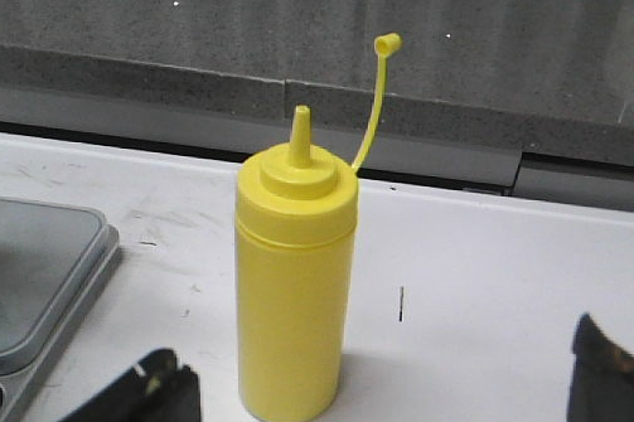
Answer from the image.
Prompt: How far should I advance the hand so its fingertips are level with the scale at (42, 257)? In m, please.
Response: 0.290 m.

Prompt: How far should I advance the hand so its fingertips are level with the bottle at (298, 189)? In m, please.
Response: 0.176 m.

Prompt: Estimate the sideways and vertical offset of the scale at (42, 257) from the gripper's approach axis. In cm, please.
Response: 22.6 cm left, 10.3 cm down.

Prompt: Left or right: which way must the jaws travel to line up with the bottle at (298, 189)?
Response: Left.

